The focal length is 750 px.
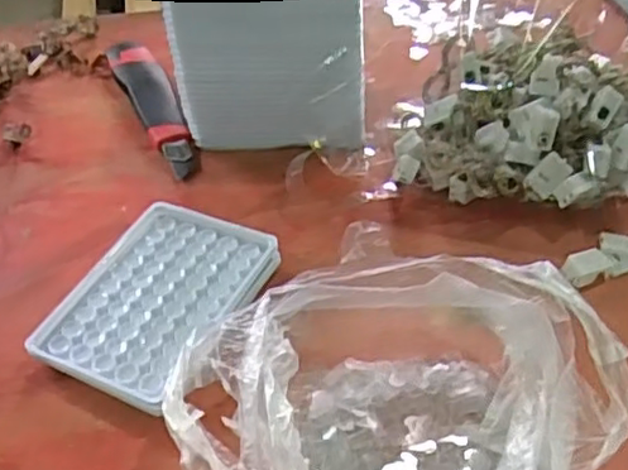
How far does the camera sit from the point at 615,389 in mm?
362

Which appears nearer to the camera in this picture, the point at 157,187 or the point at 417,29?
the point at 157,187

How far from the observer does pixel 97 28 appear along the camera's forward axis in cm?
69.4

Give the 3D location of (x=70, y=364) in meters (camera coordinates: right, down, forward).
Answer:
(-0.134, 0.071, 0.412)

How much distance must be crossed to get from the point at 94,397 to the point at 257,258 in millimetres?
122

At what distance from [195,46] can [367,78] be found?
0.552 feet

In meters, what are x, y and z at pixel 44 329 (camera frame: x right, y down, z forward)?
(-0.154, 0.054, 0.431)

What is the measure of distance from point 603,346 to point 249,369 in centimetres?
17.4

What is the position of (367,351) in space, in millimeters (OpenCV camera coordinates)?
(30, 66, 427)

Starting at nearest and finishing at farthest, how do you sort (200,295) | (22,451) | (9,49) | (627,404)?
(627,404), (22,451), (200,295), (9,49)

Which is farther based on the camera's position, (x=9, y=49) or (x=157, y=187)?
(x=9, y=49)

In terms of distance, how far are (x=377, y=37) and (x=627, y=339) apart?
375 millimetres

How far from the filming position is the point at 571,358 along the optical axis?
370 mm

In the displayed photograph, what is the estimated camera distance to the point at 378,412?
39.8 centimetres

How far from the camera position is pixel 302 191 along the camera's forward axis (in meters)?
0.51

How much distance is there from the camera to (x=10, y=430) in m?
0.40

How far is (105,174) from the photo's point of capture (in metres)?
0.55

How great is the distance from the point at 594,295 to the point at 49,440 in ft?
1.06

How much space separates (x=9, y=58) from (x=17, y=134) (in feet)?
0.36

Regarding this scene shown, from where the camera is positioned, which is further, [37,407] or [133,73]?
[133,73]

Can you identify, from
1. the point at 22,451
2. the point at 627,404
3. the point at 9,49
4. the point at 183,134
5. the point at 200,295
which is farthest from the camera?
the point at 9,49

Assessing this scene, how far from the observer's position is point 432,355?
1.396 ft

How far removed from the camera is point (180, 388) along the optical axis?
0.35 m
